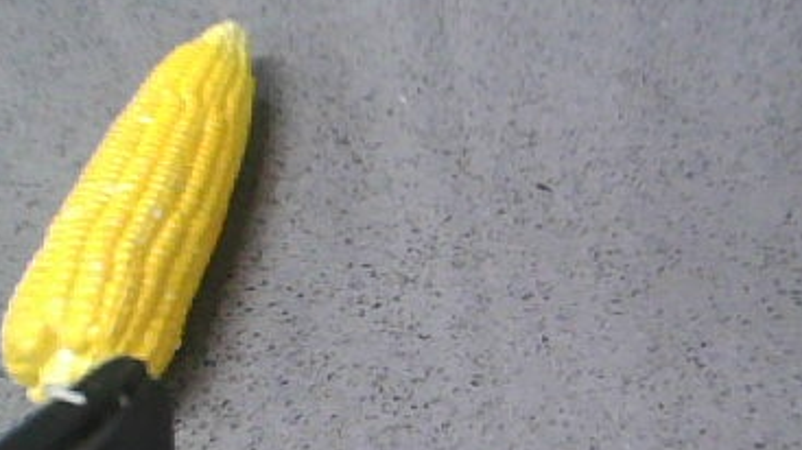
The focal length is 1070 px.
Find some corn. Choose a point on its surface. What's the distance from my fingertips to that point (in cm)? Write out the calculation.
Where the fingertips would meet: at (527, 427), depth ≈ 11.7 cm
Corn: at (105, 289), depth ≈ 32.0 cm
Ahead = object depth − fingertip depth = 32.0 − 11.7 = 20.3 cm
Right of the fingertips ≈ -12.0 cm
Down from the fingertips ≈ 1.5 cm
Distance = √(ahead² + right² + down²) = √(20.3² + (-12.0)² + 1.5²) = 23.6 cm
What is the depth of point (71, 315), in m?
0.313
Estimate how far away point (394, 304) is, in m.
0.365
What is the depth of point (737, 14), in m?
0.474
